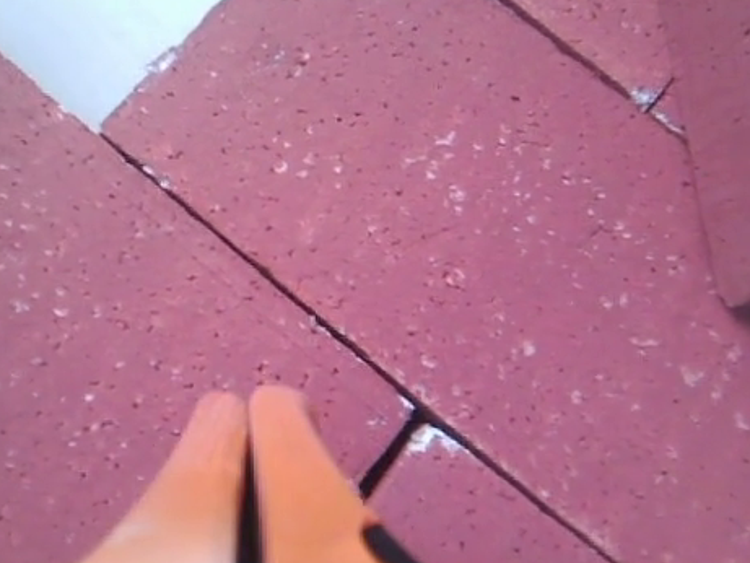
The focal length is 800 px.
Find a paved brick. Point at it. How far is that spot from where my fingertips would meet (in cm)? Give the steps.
Where the fingertips would meet: at (252, 449), depth ≈ 12.0 cm
Paved brick: at (480, 213), depth ≈ 24.0 cm
Ahead = object depth − fingertip depth = 24.0 − 12.0 = 12.0 cm
Right of the fingertips ≈ 6.7 cm
Down from the fingertips ≈ -3.9 cm
Distance = √(ahead² + right² + down²) = √(12.0² + 6.7² + (-3.9)²) = 14.3 cm
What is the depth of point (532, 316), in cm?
23.4
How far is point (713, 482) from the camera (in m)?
0.228
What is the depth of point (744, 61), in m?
0.222
